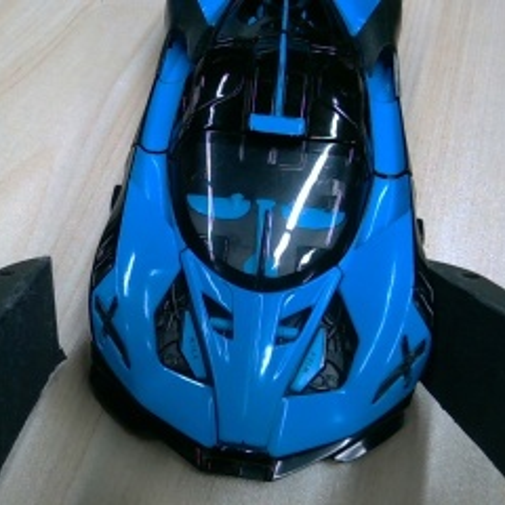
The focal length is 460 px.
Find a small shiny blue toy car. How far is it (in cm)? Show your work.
Pixel: (261, 299)
Edge pixels: (102, 239), (417, 239)
Size in pixels = 417 - 102 = 315 px
Real size ≈ 6.0 cm
Distance = focal length × real size / size in pixels = 460 × 6.0 / 315 = 8.8 cm
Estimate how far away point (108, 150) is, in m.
0.137
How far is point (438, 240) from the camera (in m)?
0.120
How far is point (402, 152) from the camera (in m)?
0.094
